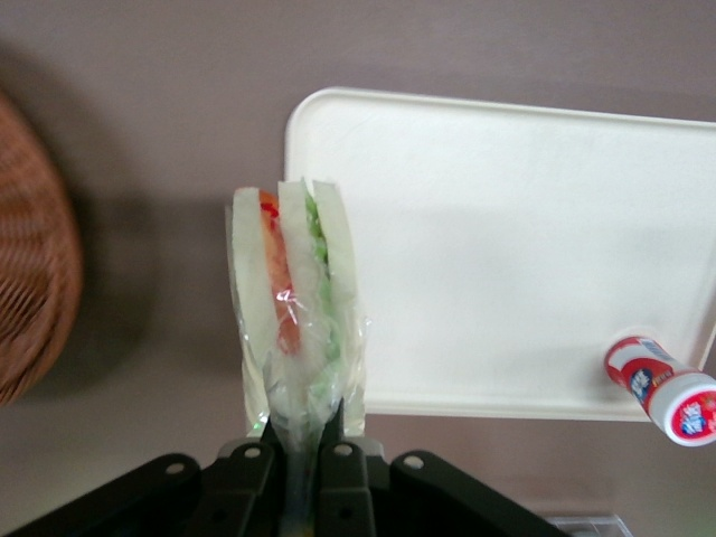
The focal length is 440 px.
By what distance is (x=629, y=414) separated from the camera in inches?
16.40

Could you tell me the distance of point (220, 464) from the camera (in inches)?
4.43

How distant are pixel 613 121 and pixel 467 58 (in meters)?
0.124

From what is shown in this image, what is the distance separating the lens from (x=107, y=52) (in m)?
0.300

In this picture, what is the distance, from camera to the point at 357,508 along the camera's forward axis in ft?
0.286

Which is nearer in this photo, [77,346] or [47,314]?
[47,314]

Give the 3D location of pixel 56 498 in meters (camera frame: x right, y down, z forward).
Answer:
(-0.298, 0.219, 0.423)

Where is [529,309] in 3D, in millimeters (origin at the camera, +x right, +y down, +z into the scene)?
(147, 31, 376)

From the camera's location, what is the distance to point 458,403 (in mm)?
404

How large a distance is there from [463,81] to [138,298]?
1.013 feet

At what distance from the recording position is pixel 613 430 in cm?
42.3

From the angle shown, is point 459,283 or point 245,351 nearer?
point 245,351

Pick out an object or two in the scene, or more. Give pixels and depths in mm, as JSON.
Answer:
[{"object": "sandwich", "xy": [293, 291], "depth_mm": 143}]

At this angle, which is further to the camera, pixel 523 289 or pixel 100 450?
pixel 100 450

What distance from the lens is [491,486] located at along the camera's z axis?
441 millimetres

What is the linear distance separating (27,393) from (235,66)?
13.22 inches

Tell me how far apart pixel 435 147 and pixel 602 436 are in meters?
0.329

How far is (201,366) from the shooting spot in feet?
1.255
